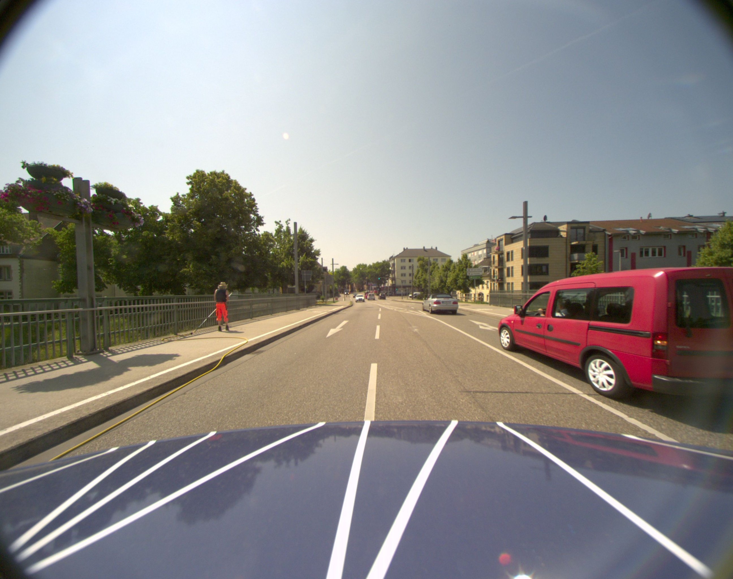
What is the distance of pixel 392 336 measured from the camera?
371 inches

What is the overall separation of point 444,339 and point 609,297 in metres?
5.16

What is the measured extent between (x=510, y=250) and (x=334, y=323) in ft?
134

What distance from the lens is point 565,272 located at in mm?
37879

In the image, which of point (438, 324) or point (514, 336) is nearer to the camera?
point (514, 336)

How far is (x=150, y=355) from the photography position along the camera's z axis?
21.2 feet

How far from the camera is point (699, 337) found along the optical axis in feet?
8.20

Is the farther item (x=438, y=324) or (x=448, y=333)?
(x=438, y=324)

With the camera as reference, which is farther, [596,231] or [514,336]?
[596,231]

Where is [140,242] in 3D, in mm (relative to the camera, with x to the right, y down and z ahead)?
(-23291, -5100, 26394)

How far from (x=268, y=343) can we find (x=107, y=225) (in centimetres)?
483

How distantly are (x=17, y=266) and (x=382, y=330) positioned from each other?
57593mm

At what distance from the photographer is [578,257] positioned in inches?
1431

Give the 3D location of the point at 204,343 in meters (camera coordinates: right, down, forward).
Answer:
(-4.96, 1.56, 7.81)

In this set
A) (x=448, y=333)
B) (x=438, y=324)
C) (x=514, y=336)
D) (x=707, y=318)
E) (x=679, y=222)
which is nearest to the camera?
(x=707, y=318)

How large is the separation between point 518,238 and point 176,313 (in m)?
48.2

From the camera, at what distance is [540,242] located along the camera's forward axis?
37938 mm

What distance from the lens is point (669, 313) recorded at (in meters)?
3.99

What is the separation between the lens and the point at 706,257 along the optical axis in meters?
23.3

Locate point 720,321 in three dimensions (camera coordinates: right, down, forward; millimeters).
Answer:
(3276, 270, 2389)

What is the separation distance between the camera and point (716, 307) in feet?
7.98

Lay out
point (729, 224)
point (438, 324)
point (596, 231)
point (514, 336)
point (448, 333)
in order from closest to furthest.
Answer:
1. point (514, 336)
2. point (448, 333)
3. point (438, 324)
4. point (729, 224)
5. point (596, 231)

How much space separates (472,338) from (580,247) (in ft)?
135
